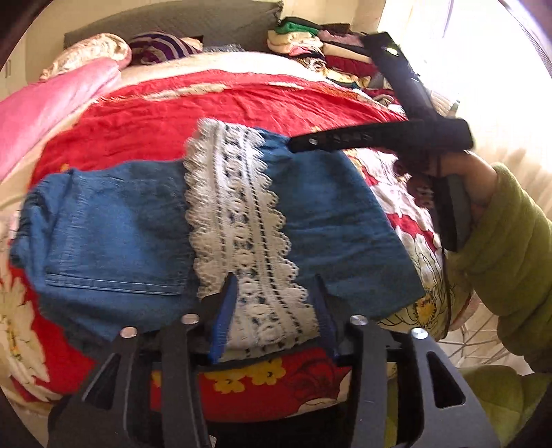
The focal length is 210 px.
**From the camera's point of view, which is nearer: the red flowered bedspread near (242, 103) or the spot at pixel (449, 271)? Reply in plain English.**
I'd say the spot at pixel (449, 271).

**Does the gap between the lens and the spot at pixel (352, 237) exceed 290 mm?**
No

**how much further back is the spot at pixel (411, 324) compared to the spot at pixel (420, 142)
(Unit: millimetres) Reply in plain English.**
Approximately 35 mm.

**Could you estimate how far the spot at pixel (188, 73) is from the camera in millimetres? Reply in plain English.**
Approximately 491 mm.

